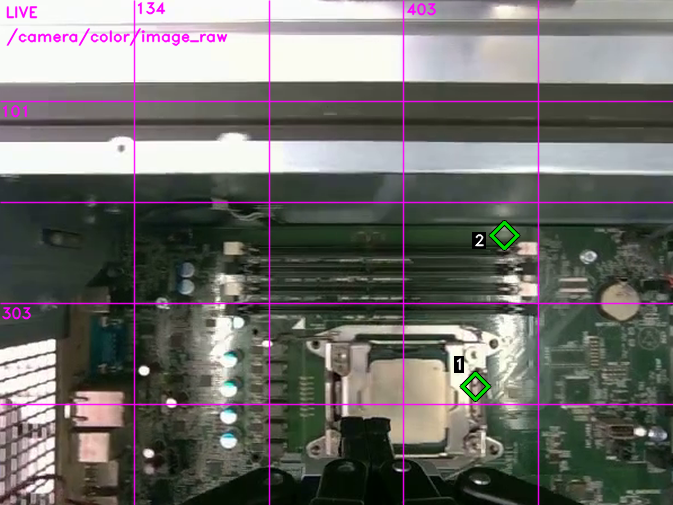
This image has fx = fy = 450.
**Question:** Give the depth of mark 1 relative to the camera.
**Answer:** around 22.9 centimeters

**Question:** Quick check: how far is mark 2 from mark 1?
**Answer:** around 8.1 centimeters

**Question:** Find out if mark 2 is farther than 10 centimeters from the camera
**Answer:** yes

